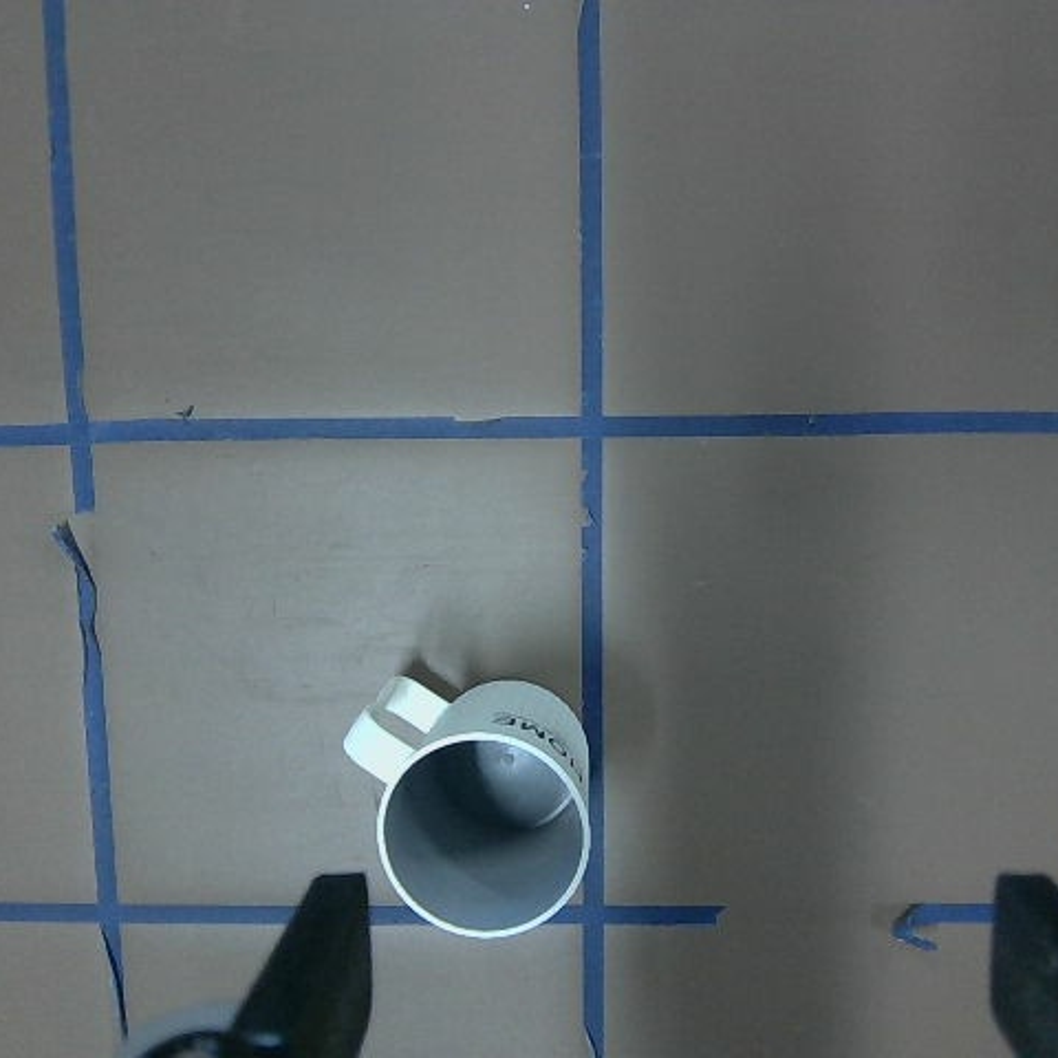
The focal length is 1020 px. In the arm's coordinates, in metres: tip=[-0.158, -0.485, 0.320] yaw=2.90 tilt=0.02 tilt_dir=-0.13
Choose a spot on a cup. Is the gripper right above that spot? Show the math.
Cup: pixel (486, 832)
Going straight down, the gripper lands at: (634, 580)
Error right in the image ≈ -0.071 m
Error up in the image ≈ -0.117 m
Image right, in the arm's axes = (cos(yaw), sin(yaw)) = (cos(2.90), sin(2.90)) = (-0.971, 0.239)
Image up, in the arm's axes = (-sin(yaw), cos(yaw)) = (-0.239, -0.971)
Move = error right * image right + error up * image up = -0.071 * (-0.971, 0.239) + (-0.117) * (-0.239, -0.971) = (0.097, 0.097) m
Target = tip + move = (-0.158, -0.485) + (0.097, 0.097) = (-0.061, -0.388) m
Distance to move = sqrt(0.097^2 + 0.097^2) = 0.137 m
Lined up (within 0.02 m)? 0.137 >= 0.02, so no
